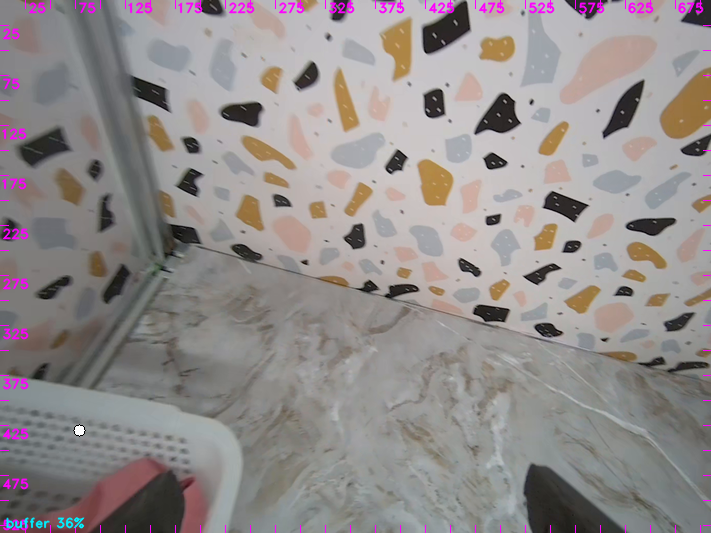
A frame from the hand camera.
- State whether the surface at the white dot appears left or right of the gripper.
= left
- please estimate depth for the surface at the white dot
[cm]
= 28.1
